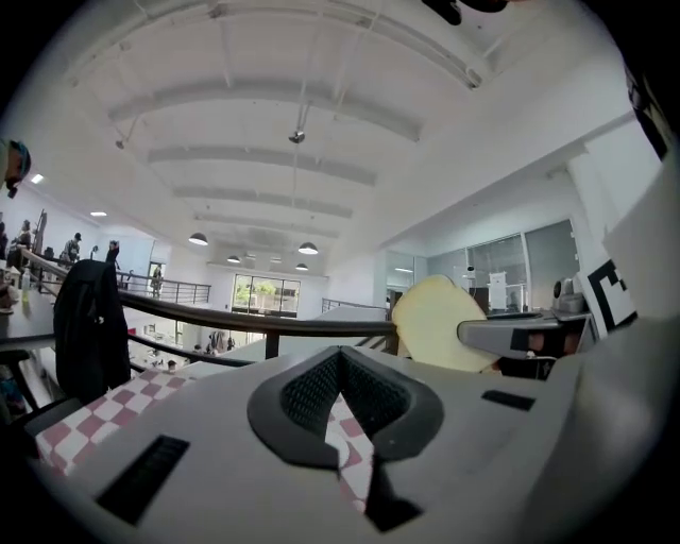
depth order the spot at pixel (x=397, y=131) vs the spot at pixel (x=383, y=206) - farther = The spot at pixel (x=383, y=206).
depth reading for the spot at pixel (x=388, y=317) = 2.47 m.
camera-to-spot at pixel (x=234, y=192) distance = 3.81 m.
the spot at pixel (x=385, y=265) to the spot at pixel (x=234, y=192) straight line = 4.54 m.
